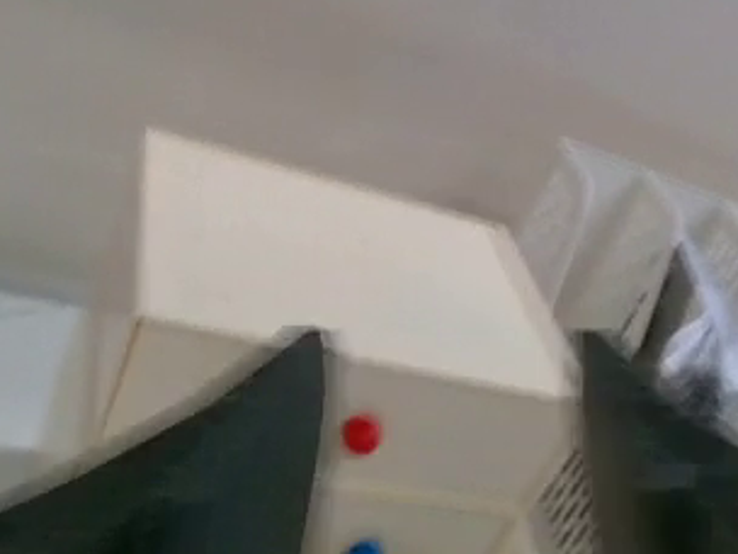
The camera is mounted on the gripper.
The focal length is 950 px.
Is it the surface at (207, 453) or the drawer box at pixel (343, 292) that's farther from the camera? The drawer box at pixel (343, 292) is the more distant one.
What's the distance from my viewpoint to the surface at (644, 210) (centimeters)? 72.0 centimeters.
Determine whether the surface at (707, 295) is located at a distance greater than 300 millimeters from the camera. Yes.
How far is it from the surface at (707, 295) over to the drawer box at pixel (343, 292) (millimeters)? They're about 277 millimeters apart.
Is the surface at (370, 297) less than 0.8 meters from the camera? Yes.
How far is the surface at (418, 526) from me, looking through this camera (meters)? 0.498 meters, roughly.
